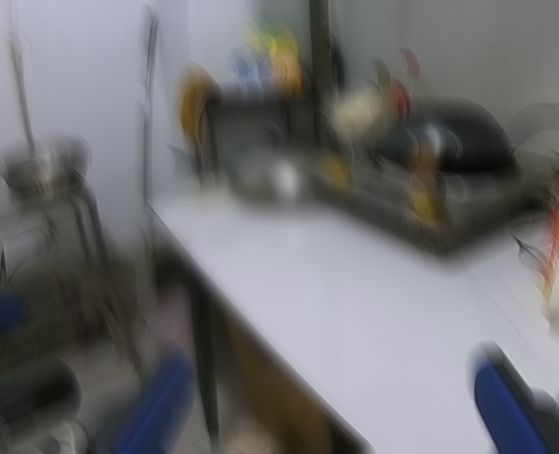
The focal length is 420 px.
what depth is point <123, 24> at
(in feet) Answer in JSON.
{"result_ft": 5}
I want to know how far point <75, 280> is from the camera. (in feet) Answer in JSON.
{"result_ft": 5}
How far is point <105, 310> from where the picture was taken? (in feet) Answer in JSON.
{"result_ft": 5}
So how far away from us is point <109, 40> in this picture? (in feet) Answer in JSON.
{"result_ft": 5}
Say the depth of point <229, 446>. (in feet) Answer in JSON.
{"result_ft": 3}
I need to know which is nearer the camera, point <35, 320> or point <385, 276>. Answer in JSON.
{"result": "point <385, 276>"}
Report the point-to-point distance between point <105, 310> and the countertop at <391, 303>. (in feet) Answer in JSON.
{"result_ft": 4}
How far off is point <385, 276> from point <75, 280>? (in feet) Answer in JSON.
{"result_ft": 5}
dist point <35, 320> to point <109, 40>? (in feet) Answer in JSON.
{"result_ft": 4}
